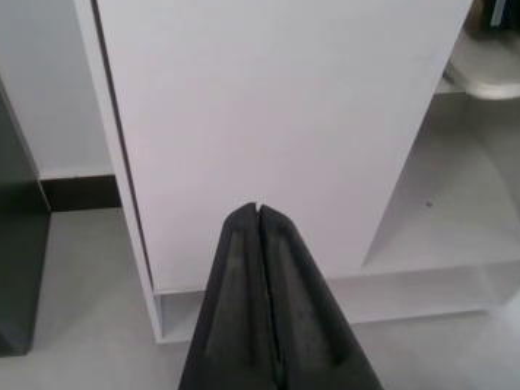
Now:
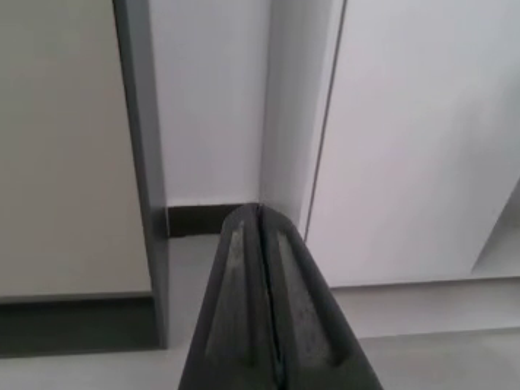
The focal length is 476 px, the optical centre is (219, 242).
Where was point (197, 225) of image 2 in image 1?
[86, 198]
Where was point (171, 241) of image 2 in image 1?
[53, 216]
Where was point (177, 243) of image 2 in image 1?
[61, 218]
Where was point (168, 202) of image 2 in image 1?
[40, 174]
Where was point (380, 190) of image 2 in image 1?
[225, 191]
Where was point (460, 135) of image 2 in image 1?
[314, 125]
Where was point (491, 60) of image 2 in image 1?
[336, 30]
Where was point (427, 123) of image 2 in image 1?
[264, 113]
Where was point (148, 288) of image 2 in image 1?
out of view
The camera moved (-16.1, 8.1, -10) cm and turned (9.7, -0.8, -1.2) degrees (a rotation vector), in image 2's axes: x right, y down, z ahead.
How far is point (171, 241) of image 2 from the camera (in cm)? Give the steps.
Match in image 1: (53, 216)
Lens distortion: small
Corrected for the turn = (53, 216) rotated by (-9.7, 0.8, 1.2) degrees = (59, 293)
Parallax in x = 59 − 171 = -112 px
Pixels from centre = 59 − 219 = -160 px
Depth = (focal length × move right − pixels from centre × move ahead) ÷ parallax = (476 × (-16.1) − (-160) × (-10)) ÷ (-112) = (-7663.6 − 1600) ÷ (-112) = -9263.6 ÷ (-112) = 82.7 cm
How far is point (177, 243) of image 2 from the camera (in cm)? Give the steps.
Match in image 1: (61, 218)
Lens distortion: small
Corrected for the turn = (61, 218) rotated by (-9.7, 0.8, 1.2) degrees = (67, 296)
Parallax in x = 67 − 177 = -110 px
Pixels from centre = 67 − 219 = -152 px
Depth = (focal length × move right − pixels from centre × move ahead) ÷ parallax = (476 × (-16.1) − (-152) × (-10)) ÷ (-110) = (-7663.6 − 1520) ÷ (-110) = -9183.6 ÷ (-110) = 83.5 cm
